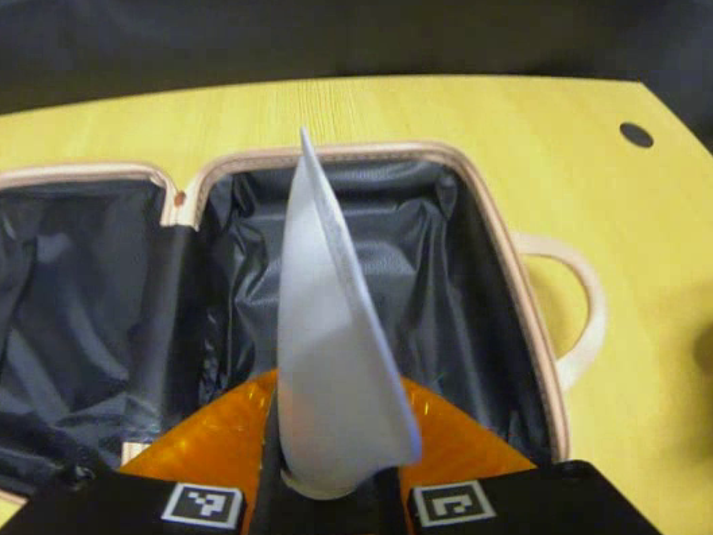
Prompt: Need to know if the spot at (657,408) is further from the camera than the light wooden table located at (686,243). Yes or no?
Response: No

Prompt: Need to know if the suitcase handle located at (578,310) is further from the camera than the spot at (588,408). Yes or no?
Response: Yes

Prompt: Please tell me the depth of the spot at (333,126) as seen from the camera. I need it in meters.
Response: 0.428 meters.

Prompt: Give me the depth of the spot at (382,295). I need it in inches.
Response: The spot at (382,295) sits about 12.4 inches away.

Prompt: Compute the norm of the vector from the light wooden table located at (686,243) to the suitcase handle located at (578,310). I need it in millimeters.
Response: I get 190 millimeters.

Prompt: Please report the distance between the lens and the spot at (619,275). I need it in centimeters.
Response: The depth is 34.5 centimeters.

